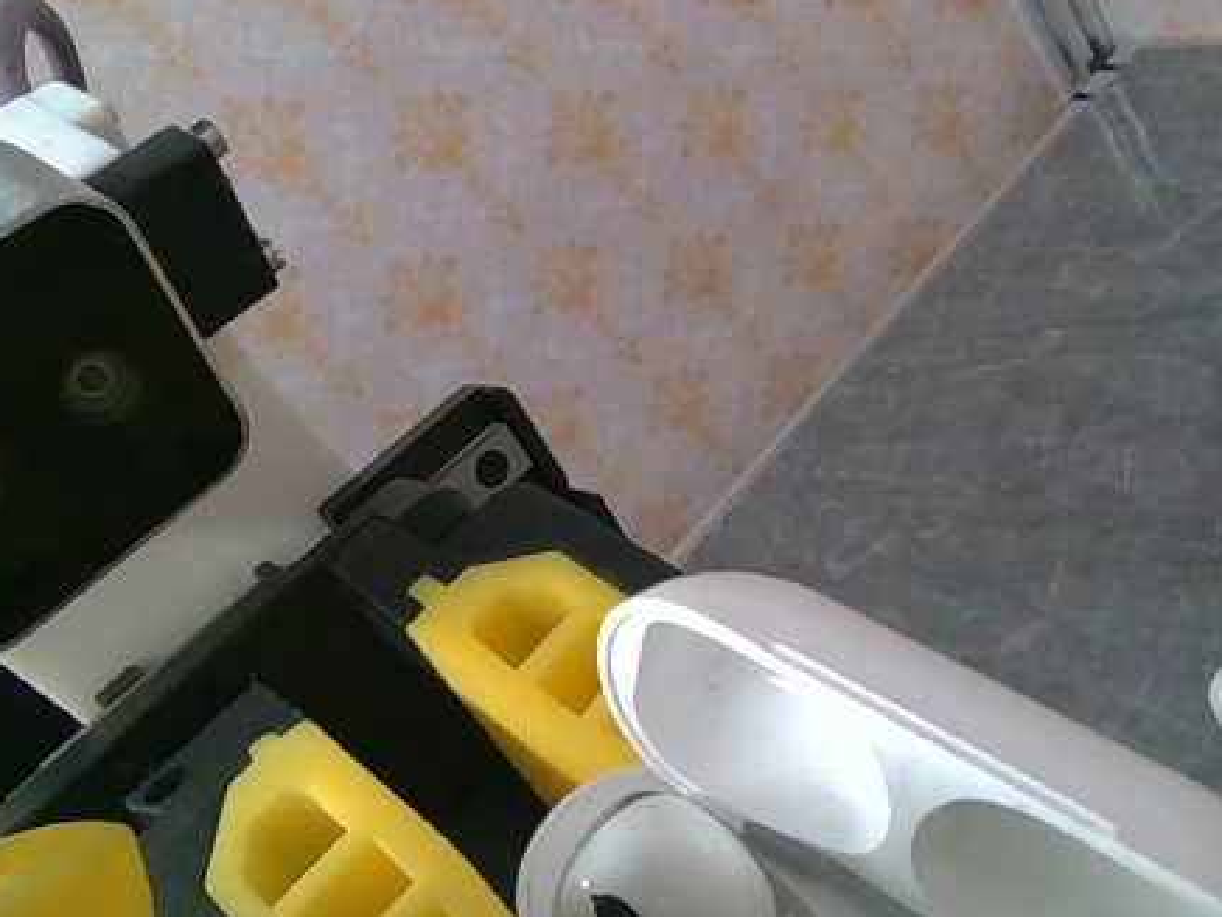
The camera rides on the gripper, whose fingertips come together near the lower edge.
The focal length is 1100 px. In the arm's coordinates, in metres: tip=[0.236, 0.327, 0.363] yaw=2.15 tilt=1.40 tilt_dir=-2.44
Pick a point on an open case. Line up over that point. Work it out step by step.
Open case: pixel (979, 876)
Where the gripper would land: (657, 874)
Offset right in the picture ~ 0.026 m
Offset up in the picture ~ -0.009 m
Picture right, in the arm's axes = (cos(yaw), sin(yaw)) = (cos(2.15), sin(2.15)) = (-0.547, 0.837)
Picture up, in the arm's axes = (-sin(yaw), cos(yaw)) = (-0.837, -0.547)
Move = offset right * picture right + offset up * picture up = 0.026 * (-0.547, 0.837) + (-0.009) * (-0.837, -0.547) = (-0.007, 0.027) m
Target = tip + move = (0.236, 0.327) + (-0.007, 0.027) = (0.229, 0.354) m
Distance to move = sqrt((-0.007)**2 + 0.027**2) = 0.028 m
Lined up to begin with (within 0.02 m)? 0.028 >= 0.02, so no
